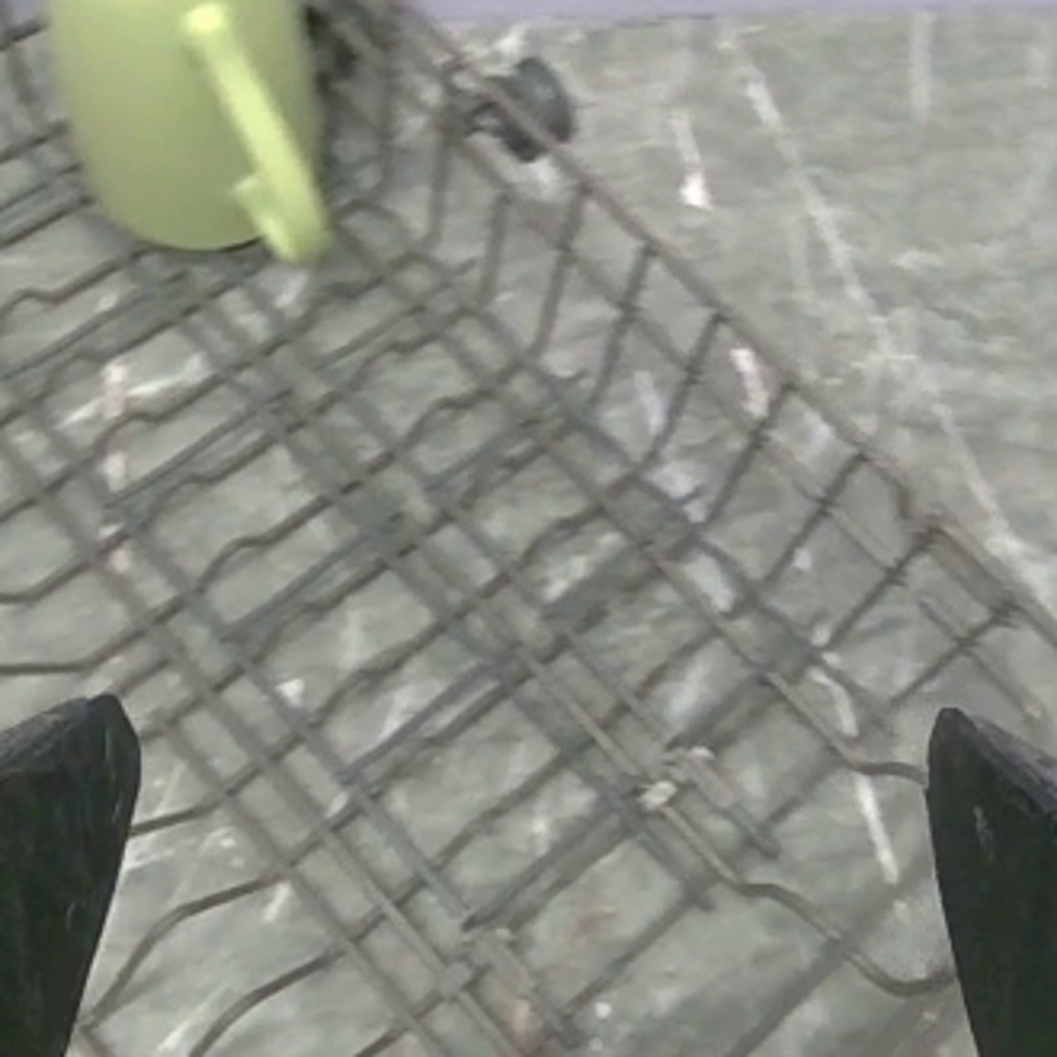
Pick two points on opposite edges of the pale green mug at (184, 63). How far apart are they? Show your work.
Physical size ~ 7.6 cm
Edges: (59, 84), (306, 43)
Size in the image = sqrt((306 - 59)**2 + (84 - 43)**2) = 250 px
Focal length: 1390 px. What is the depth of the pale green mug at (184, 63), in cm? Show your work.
Depth = focal length * physical size / size in the image = 1390 * 7.6 / 250 = 42.3 cm
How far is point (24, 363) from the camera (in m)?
0.451
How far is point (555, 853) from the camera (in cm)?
41.6
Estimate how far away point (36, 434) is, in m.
0.451
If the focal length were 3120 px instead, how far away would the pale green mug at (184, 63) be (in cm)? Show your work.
Depth = focal length * physical size / size in the image = 3120 * 7.6 / 250 = 94.8 cm
